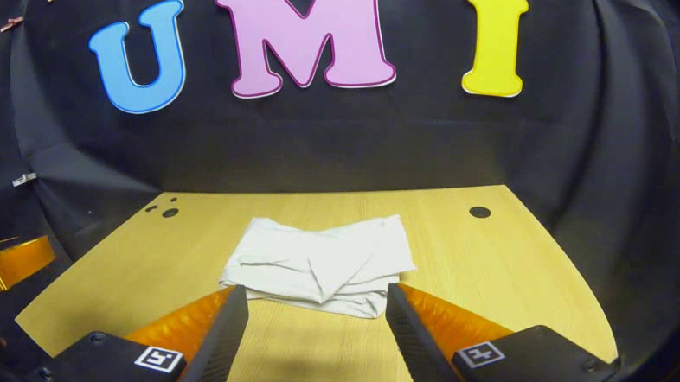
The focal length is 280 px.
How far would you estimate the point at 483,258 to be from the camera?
481 mm

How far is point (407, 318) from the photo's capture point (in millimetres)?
115

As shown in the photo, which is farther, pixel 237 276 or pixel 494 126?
pixel 494 126

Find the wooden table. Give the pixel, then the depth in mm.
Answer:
(519, 270), 428 mm

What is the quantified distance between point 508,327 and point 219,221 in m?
0.697

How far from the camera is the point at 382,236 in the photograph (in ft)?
1.733

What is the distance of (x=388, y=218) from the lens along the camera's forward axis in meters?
0.560

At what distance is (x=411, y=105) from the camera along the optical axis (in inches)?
23.45

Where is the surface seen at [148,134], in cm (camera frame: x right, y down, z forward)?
(-54.6, -17.7, 64.1)

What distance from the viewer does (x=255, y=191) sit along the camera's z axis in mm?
775

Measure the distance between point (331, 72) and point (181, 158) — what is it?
503mm

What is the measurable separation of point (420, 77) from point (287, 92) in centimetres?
30.3

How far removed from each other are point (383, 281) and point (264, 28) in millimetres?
598

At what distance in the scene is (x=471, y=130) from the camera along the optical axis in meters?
0.632

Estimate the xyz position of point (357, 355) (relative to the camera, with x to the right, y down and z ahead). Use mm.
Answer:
(32, 268, 332)

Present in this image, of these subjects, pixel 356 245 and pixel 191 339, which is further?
pixel 356 245

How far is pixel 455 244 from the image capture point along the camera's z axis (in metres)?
0.537

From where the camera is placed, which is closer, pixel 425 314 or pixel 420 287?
pixel 425 314
